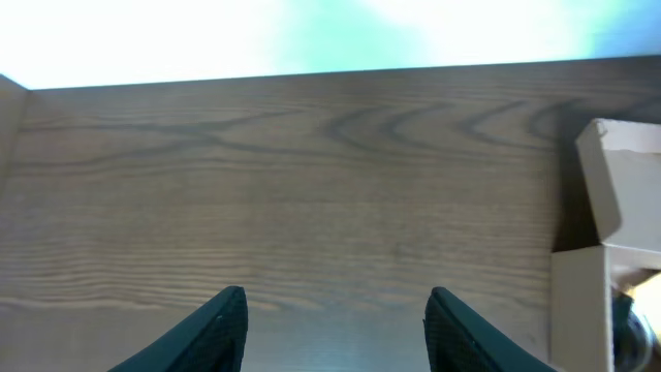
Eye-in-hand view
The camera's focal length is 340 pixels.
depth of point (x=250, y=115)	52.4cm.
point (x=28, y=94)/point (x=485, y=269) closer to camera	Point (x=485, y=269).
depth order point (x=597, y=296) vs point (x=144, y=35) - farther	Point (x=144, y=35).
point (x=106, y=105) distance from viewpoint	55.2cm.
